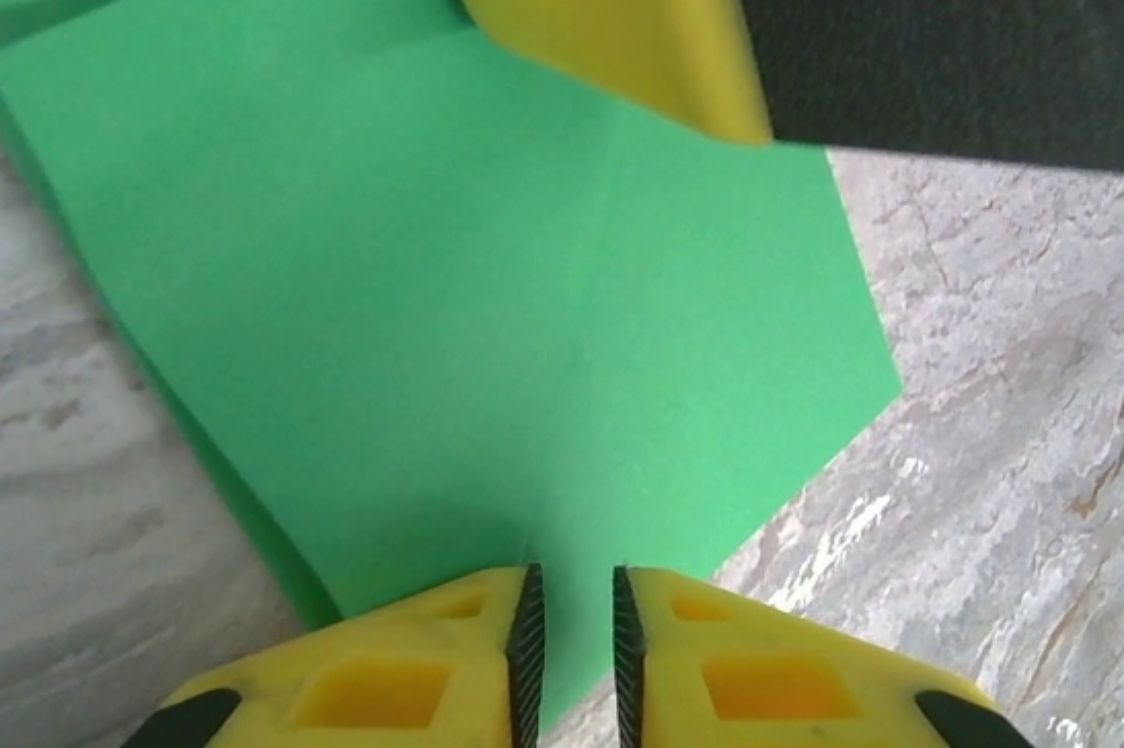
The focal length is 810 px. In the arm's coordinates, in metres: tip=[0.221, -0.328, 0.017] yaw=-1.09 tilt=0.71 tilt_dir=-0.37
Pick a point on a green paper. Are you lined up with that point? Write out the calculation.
Green paper: pixel (483, 317)
Spot straight below the gripper: (553, 599)
Gap right in the picture ≈ -0.009 m
Gap up in the picture ≈ 0.034 m
Picture right, in the arm's axes = (cos(yaw), sin(yaw)) = (cos(-1.09), sin(-1.09)) = (0.462, -0.887)
Picture up, in the arm's axes = (-sin(yaw), cos(yaw)) = (0.887, 0.462)
Move = gap right × picture right + gap up × picture up = -0.009 × (0.462, -0.887) + 0.034 × (0.887, 0.462) = (0.026, 0.024) m
New position = tip + move = (0.221, -0.328) + (0.026, 0.024) = (0.247, -0.304) m
Distance to move = √(0.026² + 0.024²) = 0.035 m
Lined up (within 0.02 m)? 0.035 ≥ 0.02, so no
